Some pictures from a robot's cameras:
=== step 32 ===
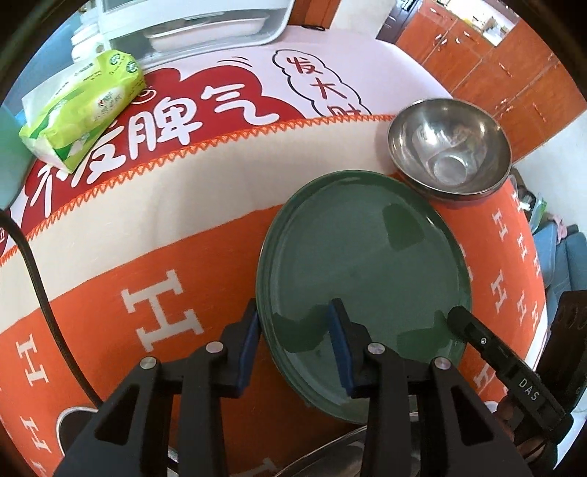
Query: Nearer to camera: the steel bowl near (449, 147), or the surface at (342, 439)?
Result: Closer: the surface at (342, 439)
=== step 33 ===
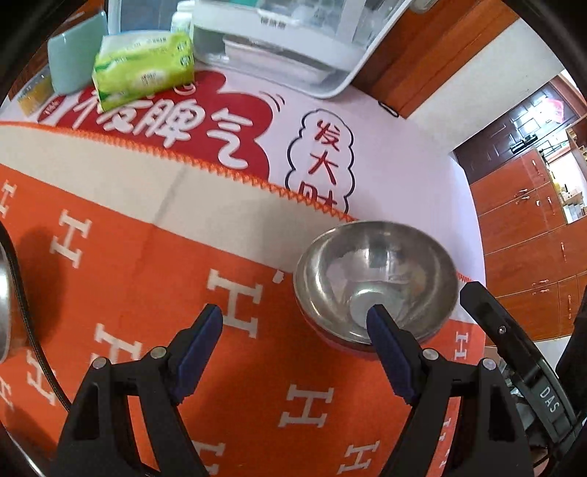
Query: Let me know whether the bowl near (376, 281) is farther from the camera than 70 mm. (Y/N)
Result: Y
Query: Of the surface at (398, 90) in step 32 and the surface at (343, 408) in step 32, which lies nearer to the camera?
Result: The surface at (343, 408) in step 32, I think.
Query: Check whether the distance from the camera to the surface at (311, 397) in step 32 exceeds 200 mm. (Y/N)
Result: N
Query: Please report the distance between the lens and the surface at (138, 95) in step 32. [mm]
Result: 166 mm, roughly.
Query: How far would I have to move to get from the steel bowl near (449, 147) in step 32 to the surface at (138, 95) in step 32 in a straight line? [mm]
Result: 337 mm or so.
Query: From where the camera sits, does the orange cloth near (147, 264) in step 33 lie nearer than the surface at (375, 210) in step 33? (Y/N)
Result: Y
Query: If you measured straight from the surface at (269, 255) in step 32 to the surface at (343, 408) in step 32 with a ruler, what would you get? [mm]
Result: Just about 99 mm.
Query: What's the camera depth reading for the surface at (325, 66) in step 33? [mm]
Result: It's about 230 mm away.
